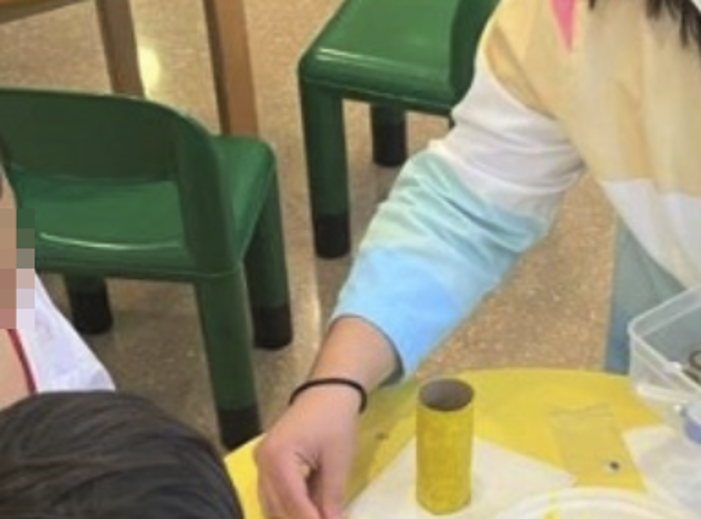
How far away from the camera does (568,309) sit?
253cm

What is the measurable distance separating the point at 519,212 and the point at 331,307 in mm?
1055

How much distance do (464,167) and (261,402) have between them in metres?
0.97

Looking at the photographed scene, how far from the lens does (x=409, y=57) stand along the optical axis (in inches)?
96.4

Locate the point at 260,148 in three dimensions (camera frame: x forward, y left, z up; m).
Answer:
(2.30, 0.12, 0.15)

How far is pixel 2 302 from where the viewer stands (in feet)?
4.33

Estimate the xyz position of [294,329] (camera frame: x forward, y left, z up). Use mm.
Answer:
(2536, 82, -104)

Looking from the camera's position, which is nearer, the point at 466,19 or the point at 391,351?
the point at 391,351

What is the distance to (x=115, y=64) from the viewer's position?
2785 mm

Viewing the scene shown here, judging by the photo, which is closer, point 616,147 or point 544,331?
point 616,147

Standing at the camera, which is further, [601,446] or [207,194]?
[207,194]

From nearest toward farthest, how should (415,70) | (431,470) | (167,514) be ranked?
(167,514) → (431,470) → (415,70)

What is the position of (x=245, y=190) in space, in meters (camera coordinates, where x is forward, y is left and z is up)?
(2.22, 0.14, 0.09)

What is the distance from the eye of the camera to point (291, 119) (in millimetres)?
2963

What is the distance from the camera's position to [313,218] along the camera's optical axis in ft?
8.68

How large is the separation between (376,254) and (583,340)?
1.04 m

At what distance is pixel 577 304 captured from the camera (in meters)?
2.54

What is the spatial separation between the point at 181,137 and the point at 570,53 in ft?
2.10

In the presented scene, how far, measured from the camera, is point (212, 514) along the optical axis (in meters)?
0.90

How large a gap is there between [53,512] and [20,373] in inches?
23.6

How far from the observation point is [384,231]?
1.51m

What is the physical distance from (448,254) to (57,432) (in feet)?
2.16

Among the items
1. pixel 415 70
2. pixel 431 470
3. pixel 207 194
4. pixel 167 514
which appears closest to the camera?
pixel 167 514
